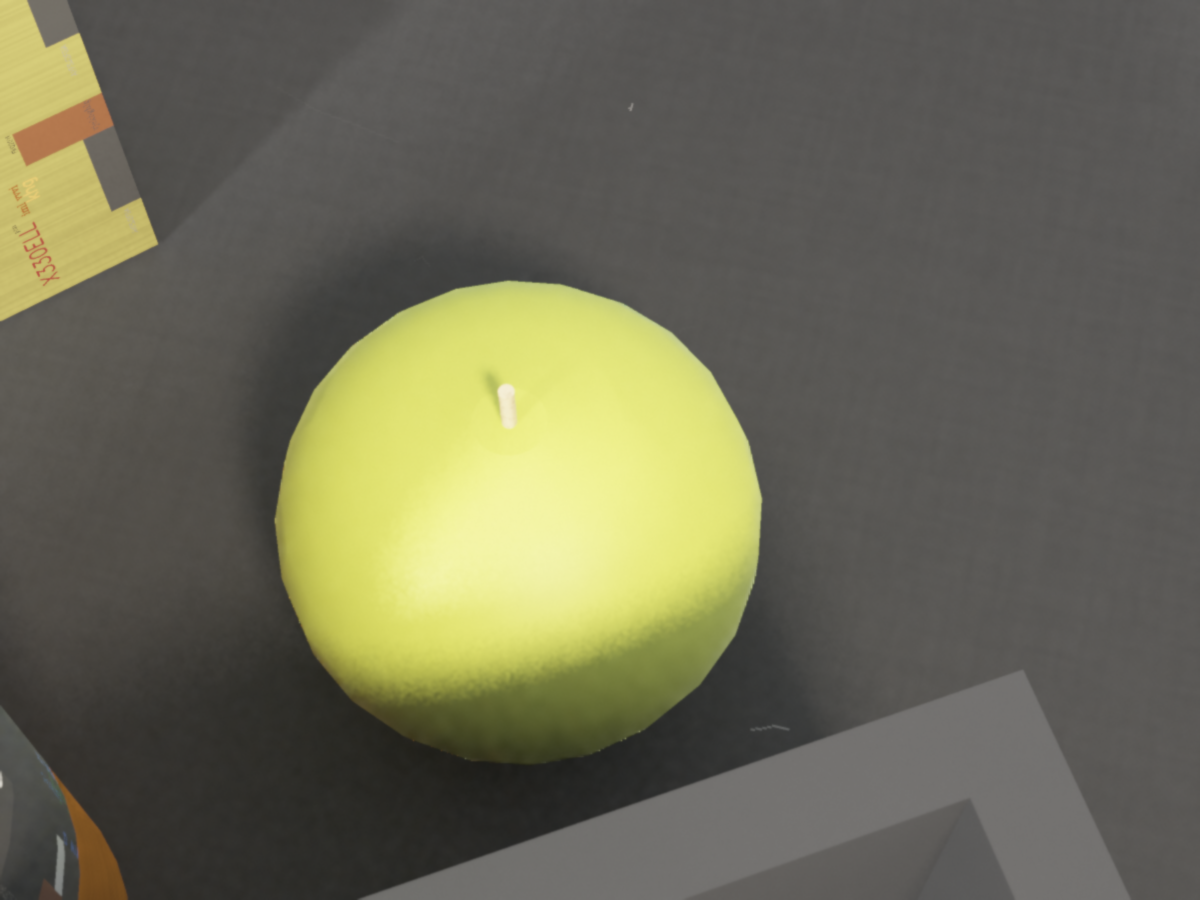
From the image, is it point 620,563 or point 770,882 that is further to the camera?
point 620,563

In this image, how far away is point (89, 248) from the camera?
425mm

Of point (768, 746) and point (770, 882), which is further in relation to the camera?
point (768, 746)

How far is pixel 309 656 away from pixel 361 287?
0.08 meters

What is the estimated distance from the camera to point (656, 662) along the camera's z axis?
0.34 meters

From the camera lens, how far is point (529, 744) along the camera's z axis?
34.4cm

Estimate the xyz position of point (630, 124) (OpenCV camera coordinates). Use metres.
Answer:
(0.007, -0.070, 0.449)

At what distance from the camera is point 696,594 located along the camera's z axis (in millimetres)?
339

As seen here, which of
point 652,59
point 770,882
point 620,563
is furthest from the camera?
point 652,59

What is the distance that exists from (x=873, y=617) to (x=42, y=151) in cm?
17.9

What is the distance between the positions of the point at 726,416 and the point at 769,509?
60 mm

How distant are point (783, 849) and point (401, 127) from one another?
0.769 ft

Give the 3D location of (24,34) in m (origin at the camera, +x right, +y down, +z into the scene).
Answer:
(-0.100, -0.072, 0.365)

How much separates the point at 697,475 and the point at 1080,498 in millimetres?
106

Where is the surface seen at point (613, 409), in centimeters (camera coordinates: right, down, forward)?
(0.2, -0.6, 33.5)

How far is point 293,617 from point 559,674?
0.09 metres

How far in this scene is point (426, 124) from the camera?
45.0 cm

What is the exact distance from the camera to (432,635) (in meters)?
0.33

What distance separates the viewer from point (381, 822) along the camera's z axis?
382 mm

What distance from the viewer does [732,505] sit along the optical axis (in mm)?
345

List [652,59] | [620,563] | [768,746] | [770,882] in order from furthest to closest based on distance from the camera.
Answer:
[652,59]
[768,746]
[620,563]
[770,882]

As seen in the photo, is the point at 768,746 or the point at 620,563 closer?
the point at 620,563

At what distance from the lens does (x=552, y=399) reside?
1.094 ft
